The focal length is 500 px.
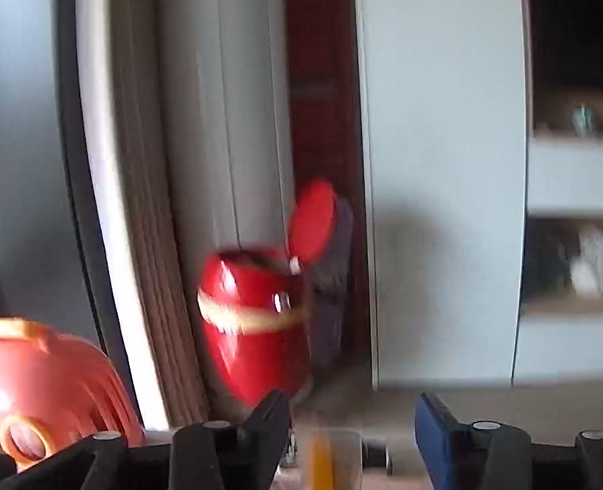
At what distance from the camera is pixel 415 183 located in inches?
52.20

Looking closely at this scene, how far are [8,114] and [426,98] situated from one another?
1061mm

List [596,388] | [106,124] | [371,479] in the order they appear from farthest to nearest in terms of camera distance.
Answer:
1. [596,388]
2. [106,124]
3. [371,479]

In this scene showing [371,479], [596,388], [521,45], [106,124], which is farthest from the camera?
[596,388]

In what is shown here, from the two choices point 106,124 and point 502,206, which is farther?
point 502,206

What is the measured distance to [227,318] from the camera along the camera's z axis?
1.027 m

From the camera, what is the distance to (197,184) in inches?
49.83

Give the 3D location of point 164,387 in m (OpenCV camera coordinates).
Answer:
(-0.349, 0.350, 1.182)

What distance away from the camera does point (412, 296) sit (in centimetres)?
141.7

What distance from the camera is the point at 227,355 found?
106.9cm

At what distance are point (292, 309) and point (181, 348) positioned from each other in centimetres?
41.4

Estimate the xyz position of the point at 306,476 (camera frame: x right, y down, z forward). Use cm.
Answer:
(0.1, 18.6, 37.1)

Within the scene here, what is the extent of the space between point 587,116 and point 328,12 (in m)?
0.875

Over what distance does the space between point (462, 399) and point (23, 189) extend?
4.450 feet

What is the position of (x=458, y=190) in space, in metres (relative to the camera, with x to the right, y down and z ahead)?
(0.424, -0.153, 1.305)

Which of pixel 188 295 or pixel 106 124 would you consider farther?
pixel 188 295

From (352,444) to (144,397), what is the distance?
89.8 cm

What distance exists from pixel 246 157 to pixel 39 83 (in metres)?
0.552

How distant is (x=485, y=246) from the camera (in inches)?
52.43

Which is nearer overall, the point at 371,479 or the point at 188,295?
the point at 371,479

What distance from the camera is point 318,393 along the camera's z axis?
1.512 meters

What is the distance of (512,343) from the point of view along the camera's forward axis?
1400 mm

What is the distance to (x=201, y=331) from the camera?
135.1cm
